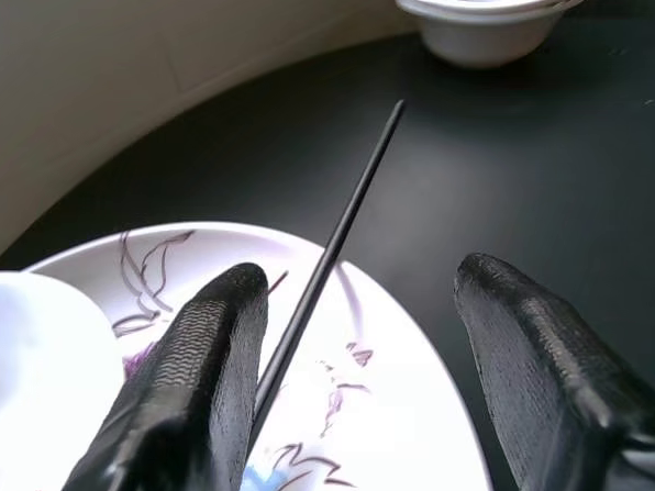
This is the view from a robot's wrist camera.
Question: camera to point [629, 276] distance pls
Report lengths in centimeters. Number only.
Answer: 19.3

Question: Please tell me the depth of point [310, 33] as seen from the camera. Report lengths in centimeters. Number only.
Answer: 42.4

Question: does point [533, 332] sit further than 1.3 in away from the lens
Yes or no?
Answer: yes

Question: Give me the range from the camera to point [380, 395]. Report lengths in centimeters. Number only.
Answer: 14.2

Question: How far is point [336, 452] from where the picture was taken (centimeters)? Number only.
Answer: 13.9

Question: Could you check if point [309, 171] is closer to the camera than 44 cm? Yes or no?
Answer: yes

